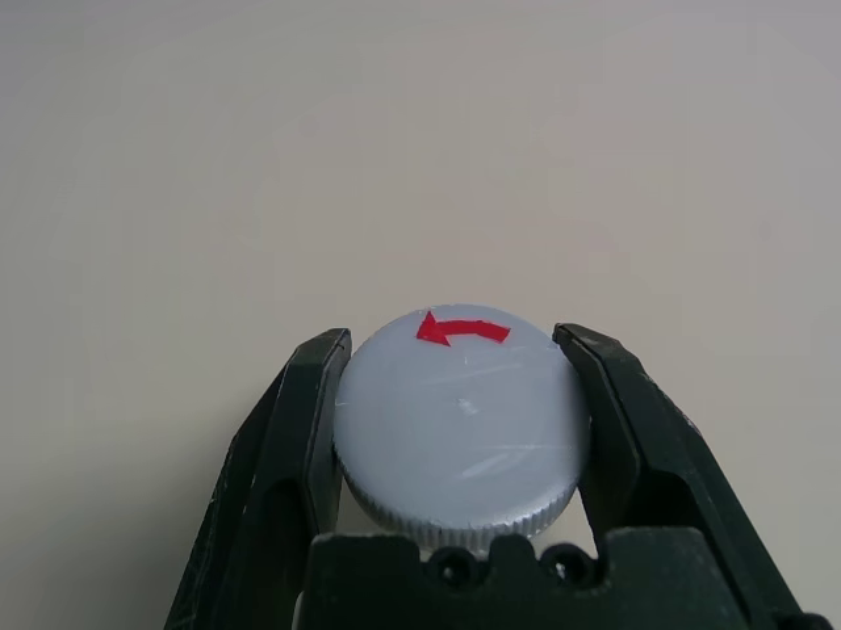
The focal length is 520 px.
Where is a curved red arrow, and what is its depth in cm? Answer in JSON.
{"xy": [434, 331], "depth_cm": 11.5}
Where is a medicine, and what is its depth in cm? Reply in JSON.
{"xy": [463, 427], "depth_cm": 10.0}
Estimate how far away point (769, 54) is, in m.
0.272
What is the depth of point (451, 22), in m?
0.336
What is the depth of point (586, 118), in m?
0.243
